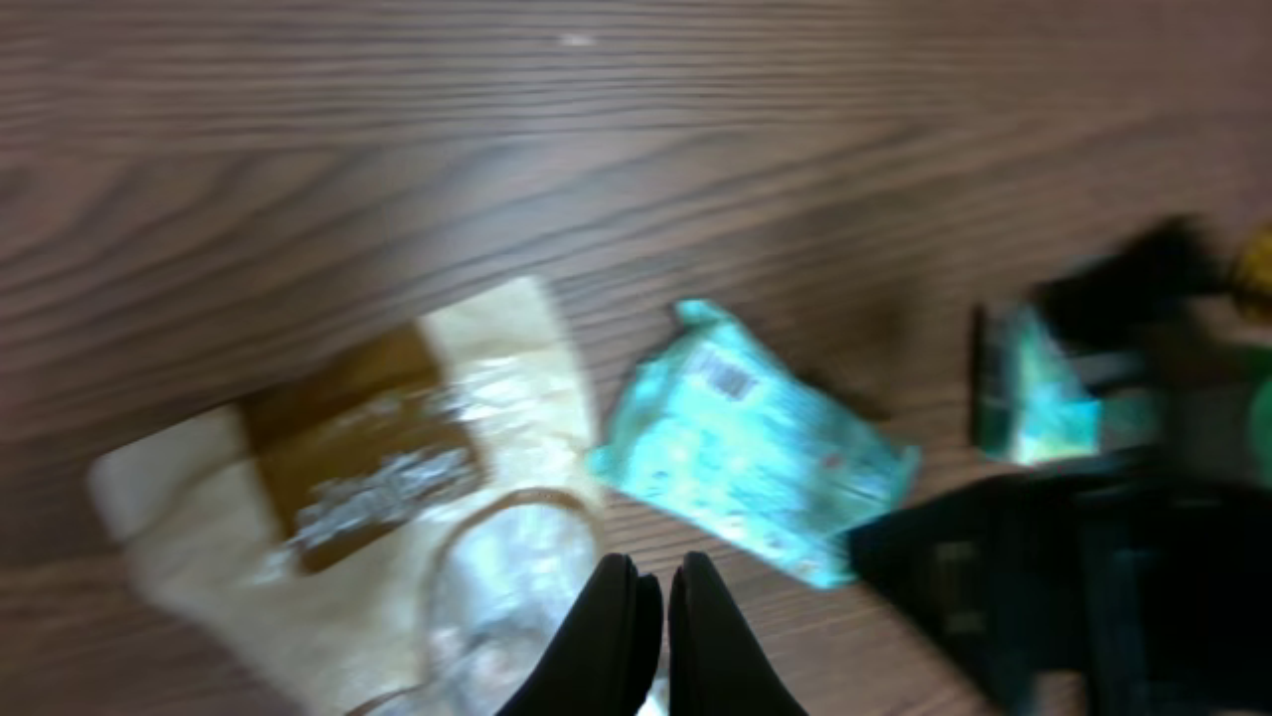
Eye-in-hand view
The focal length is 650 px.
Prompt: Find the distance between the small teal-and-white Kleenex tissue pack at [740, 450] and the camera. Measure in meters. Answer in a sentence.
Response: Along the camera's viewing axis, the small teal-and-white Kleenex tissue pack at [740, 450] is 0.251m out.

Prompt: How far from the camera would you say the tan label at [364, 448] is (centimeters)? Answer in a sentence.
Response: From the viewpoint of this photo, the tan label at [364, 448] is 21.1cm away.

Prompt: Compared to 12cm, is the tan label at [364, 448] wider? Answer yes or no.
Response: no

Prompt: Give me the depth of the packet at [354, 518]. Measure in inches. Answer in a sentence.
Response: The packet at [354, 518] lies at roughly 8.3in from the camera.

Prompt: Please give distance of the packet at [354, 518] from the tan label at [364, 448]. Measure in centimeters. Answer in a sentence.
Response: The straight-line distance between the packet at [354, 518] and the tan label at [364, 448] is 2.3cm.

